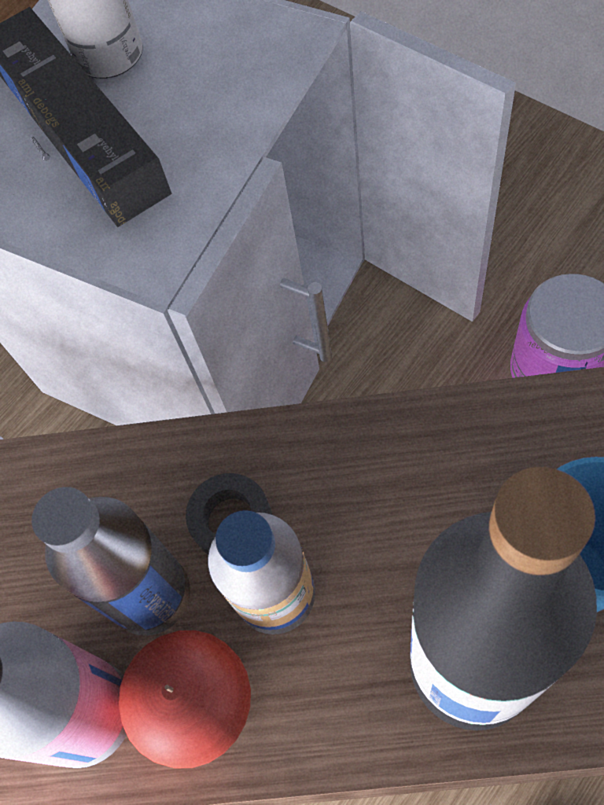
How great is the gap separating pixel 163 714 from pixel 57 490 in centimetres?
14.2

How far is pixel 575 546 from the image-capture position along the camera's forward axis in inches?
10.32

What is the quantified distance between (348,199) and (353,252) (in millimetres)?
89

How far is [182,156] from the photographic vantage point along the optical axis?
61.6 centimetres

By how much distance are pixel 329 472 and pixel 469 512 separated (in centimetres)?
9.7

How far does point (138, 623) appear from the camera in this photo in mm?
532

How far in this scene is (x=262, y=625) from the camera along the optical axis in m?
0.53

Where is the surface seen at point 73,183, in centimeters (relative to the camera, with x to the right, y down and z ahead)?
(-16.1, -15.4, 61.6)

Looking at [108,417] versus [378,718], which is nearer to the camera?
[378,718]

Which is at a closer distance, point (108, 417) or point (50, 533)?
point (50, 533)

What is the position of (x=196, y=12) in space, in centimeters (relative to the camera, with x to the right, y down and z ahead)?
(-8.2, -30.2, 67.7)

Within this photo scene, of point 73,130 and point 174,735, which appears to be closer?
point 174,735

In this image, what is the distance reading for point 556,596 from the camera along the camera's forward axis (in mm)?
321

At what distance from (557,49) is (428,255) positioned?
160.3 cm

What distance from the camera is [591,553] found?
0.56 meters

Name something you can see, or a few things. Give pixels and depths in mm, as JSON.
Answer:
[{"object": "jar", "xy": [561, 327], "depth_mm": 758}]

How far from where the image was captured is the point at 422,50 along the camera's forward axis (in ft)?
2.09

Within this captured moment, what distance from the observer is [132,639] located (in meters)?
0.57
